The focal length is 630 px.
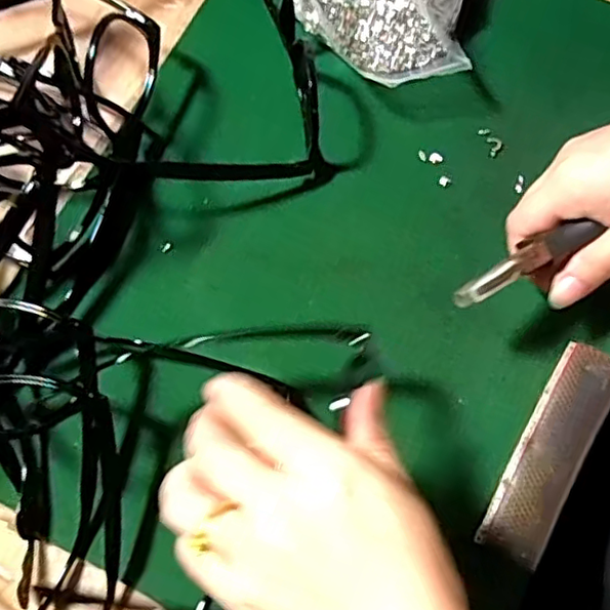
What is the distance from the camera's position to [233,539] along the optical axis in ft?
0.72

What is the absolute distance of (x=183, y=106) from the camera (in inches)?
15.35

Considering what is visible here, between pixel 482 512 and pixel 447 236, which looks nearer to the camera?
pixel 482 512

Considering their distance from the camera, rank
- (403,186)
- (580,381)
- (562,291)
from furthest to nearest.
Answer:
(403,186)
(580,381)
(562,291)

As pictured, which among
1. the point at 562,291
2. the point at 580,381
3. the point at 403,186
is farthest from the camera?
the point at 403,186

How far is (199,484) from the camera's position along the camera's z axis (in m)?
0.23

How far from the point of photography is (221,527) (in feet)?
0.73

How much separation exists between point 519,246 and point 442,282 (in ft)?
0.19

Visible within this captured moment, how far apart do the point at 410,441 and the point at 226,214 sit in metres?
0.16

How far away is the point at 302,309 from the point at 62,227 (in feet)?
0.47

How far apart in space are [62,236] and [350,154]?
168 millimetres

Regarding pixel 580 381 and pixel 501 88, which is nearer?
pixel 580 381

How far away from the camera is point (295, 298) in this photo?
1.162ft

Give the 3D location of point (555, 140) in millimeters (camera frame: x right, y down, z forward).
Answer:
(147, -96, 359)

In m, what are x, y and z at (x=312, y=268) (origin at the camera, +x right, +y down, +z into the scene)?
(0.006, -0.020, 0.356)

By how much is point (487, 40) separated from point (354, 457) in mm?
281

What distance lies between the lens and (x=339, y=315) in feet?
1.15

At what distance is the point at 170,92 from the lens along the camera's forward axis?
0.39 meters

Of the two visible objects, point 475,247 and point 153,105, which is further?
point 153,105

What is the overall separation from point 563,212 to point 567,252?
18mm

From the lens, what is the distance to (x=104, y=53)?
0.40 metres

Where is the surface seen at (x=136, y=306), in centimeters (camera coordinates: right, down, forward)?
(-9.0, 0.1, 36.1)

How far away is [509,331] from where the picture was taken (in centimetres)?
33.4
